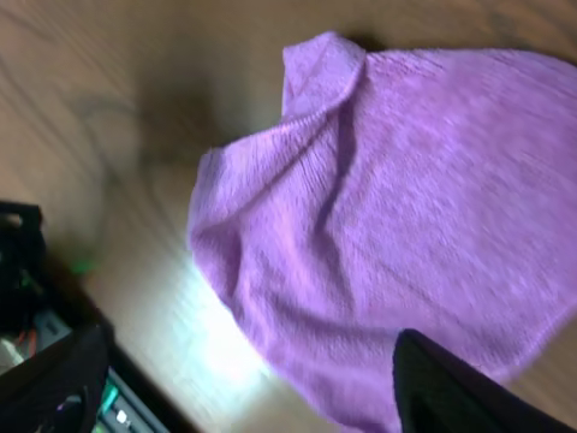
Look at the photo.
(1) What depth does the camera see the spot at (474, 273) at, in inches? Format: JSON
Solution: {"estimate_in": 10.7}
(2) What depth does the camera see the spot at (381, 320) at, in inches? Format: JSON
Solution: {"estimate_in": 11.4}
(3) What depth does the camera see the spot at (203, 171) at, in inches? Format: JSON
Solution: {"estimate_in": 11.9}
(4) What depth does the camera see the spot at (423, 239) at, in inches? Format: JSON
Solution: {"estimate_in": 10.9}
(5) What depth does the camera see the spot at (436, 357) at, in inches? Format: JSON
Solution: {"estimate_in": 3.2}
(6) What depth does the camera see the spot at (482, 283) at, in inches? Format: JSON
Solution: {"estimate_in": 10.6}
